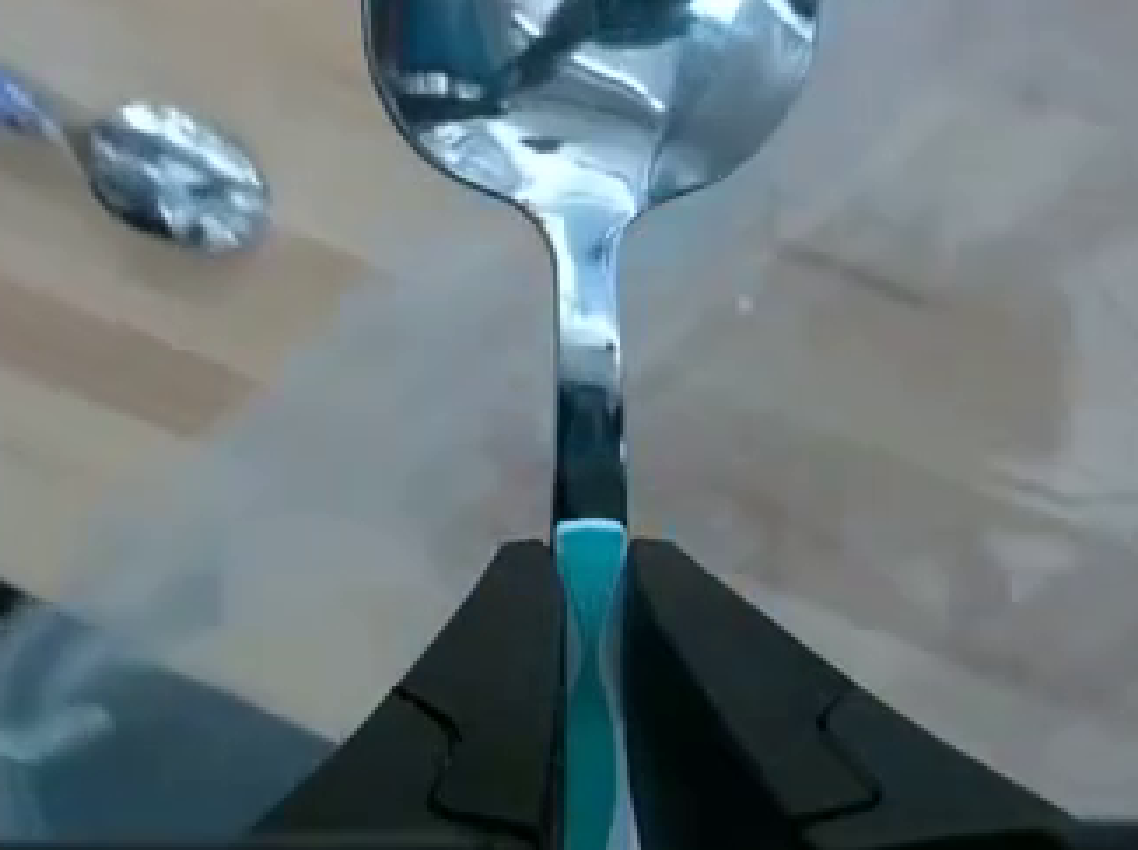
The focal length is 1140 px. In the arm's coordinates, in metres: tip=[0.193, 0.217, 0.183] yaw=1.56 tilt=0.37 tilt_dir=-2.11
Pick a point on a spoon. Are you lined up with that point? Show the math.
Spoon: at (176, 187)
Going straight down, the gripper lands at: (788, 364)
Offset right in the image ≈ -0.173 m
Offset up in the image ≈ 0.044 m
Image right, in the arm's axes = (cos(yaw), sin(yaw)) = (cos(1.56), sin(1.56)) = (0.011, 1.000)
Image up, in the arm's axes = (-sin(yaw), cos(yaw)) = (-1.000, 0.011)
Move = offset right × image right + offset up × image up = -0.173 × (0.011, 1.000) + 0.044 × (-1.000, 0.011) = (-0.046, -0.173) m
Goal = tip + move = (0.193, 0.217) + (-0.046, -0.173) = (0.147, 0.044) m
Distance to move = √((-0.046)² + (-0.173)²) = 0.179 m
Lined up (within 0.02 m)? 0.179 ≥ 0.02, so no
